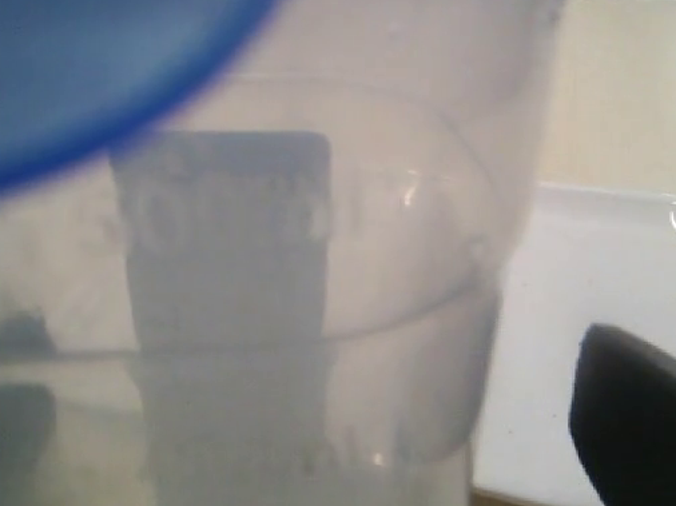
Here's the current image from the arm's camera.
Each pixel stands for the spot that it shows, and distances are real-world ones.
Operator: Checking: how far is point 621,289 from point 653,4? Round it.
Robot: 53 cm
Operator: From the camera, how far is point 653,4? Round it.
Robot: 68 cm
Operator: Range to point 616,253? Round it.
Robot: 29 cm
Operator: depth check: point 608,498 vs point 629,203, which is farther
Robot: Point 629,203
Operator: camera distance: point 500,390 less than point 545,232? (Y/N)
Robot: Y
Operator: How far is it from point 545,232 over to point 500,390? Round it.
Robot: 11 cm
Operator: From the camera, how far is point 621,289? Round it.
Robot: 26 cm
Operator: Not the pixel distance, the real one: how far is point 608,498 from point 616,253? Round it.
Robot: 21 cm
